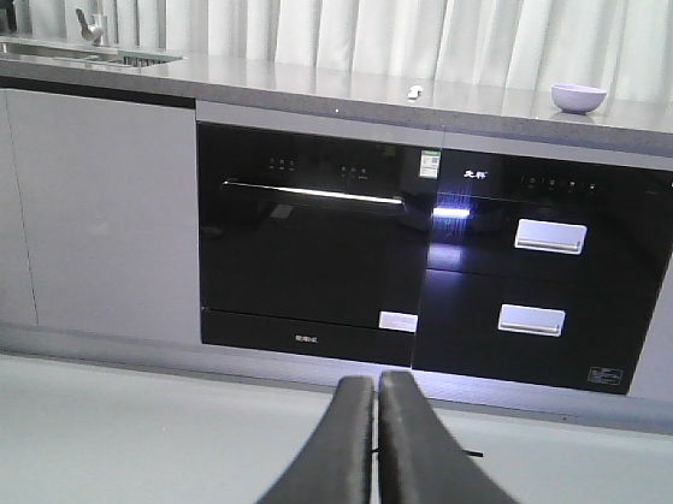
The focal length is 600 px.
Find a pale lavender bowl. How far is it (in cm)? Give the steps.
Location: (578, 98)
Opposite edges: (552, 97), (602, 102)
Size in the image = √((602 − 552)² + (102 − 97)²) = 50 px
Physical size ≈ 11.7 cm
Depth = focal length × physical size / size in the image = 600 × 11.7 / 50 = 140.4 cm
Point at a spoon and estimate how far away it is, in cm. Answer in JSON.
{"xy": [415, 90], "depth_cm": 153.8}
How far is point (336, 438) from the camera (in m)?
0.091
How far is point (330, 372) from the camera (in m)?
1.680
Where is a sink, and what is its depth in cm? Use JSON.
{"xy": [84, 49], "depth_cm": 177.9}
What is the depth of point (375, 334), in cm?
161.6
